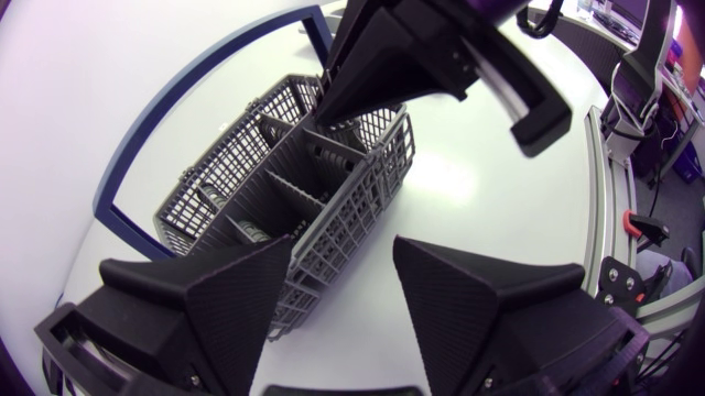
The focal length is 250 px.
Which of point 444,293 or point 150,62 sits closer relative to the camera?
point 444,293

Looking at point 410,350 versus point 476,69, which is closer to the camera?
point 476,69

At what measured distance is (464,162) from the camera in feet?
0.947

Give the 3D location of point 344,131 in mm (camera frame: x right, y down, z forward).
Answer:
(2, -50, 256)

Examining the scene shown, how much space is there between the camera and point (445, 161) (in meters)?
0.296

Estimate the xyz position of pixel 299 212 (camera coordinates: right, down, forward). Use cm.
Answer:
(-4.4, 3.4, 24.9)

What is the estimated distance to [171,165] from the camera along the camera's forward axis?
1.364 feet

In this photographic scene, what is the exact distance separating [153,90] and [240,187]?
56.4 centimetres

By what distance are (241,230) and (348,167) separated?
102 mm

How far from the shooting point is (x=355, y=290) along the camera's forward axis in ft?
0.775

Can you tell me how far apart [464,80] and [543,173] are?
10.67 inches

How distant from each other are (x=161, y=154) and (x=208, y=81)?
250 mm

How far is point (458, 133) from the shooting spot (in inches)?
12.37

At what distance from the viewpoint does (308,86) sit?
0.260 meters

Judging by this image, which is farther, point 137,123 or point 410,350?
point 410,350

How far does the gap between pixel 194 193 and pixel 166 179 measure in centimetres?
26.1

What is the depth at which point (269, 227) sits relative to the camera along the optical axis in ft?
0.755

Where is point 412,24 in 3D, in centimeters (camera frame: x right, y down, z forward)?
(2.6, -5.8, 7.8)

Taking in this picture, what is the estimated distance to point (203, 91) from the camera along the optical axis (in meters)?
0.550

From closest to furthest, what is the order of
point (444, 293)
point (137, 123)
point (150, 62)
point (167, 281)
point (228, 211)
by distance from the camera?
point (167, 281)
point (444, 293)
point (137, 123)
point (228, 211)
point (150, 62)

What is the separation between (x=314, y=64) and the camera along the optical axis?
1.594 feet

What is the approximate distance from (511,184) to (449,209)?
0.092 m

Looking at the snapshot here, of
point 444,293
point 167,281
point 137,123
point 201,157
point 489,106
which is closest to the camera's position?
point 167,281
